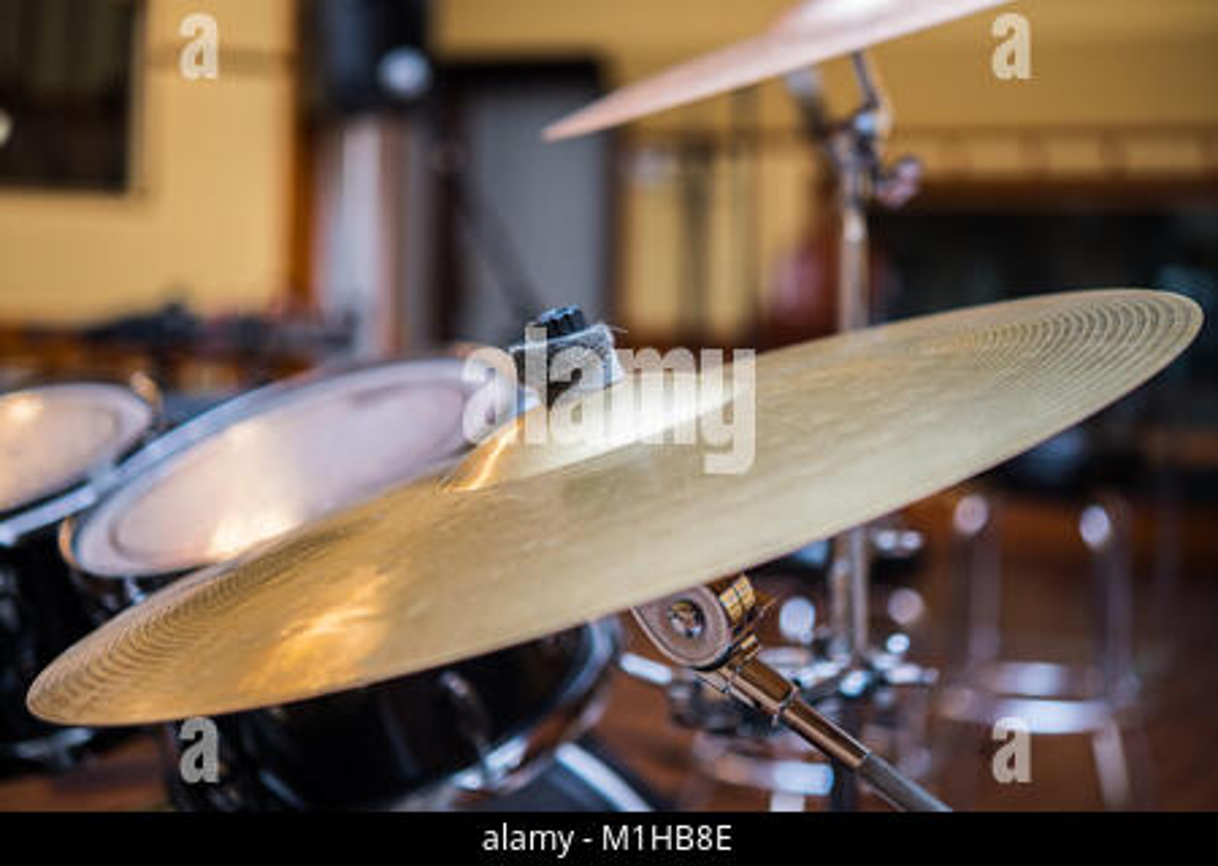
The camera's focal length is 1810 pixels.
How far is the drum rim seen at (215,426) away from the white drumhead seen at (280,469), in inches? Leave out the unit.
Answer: 2.3
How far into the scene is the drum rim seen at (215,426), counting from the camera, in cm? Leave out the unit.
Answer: 116.3
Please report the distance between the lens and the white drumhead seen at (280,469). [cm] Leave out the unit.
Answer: 113.8
